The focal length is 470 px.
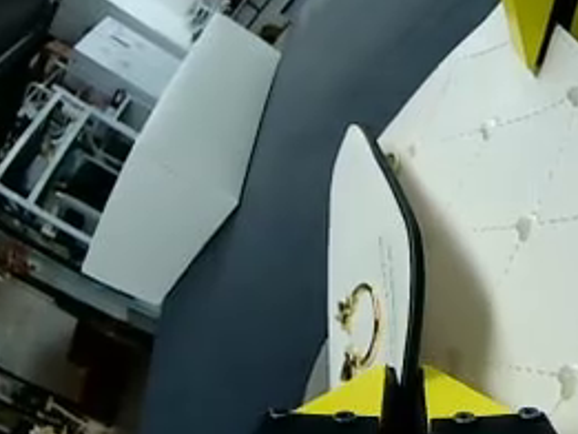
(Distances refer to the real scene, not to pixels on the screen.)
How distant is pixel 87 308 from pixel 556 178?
3.65 metres

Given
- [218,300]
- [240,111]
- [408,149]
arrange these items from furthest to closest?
[240,111]
[218,300]
[408,149]

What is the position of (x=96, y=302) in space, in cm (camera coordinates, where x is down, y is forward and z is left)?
(63.2, 332.3, 149.1)

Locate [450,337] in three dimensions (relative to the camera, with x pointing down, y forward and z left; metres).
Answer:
(0.034, 0.123, -0.044)

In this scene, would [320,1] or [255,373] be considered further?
[320,1]

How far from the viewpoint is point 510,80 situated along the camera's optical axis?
5.50 inches

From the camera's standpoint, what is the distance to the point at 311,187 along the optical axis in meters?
0.41

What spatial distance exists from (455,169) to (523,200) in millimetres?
37

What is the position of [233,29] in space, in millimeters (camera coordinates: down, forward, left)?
(-326, 785, 110)

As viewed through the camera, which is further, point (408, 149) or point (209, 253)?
point (209, 253)

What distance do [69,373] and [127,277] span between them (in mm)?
4039

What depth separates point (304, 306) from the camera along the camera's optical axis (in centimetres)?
32.0

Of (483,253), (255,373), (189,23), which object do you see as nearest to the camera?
(483,253)

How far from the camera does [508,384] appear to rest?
100 mm

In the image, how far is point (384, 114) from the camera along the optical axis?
34.8cm

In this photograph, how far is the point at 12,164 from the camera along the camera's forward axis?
3.38 m

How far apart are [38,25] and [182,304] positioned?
5781mm

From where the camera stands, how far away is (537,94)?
0.12 m

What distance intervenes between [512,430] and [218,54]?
0.73m

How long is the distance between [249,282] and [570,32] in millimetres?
356

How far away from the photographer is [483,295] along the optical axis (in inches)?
4.55

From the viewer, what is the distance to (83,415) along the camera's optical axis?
4066 millimetres

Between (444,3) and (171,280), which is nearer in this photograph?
(444,3)
